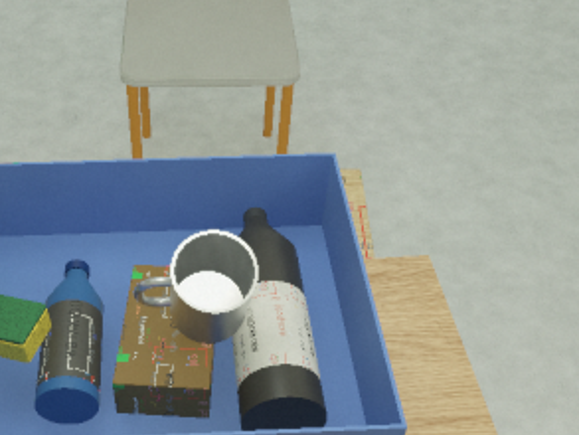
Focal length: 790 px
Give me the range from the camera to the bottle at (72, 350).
80.4 centimeters
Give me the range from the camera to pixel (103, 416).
82.3 centimeters
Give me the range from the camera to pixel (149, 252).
101.5 centimeters
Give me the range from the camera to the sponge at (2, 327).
78.4 centimeters
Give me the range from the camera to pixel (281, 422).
78.7 centimeters
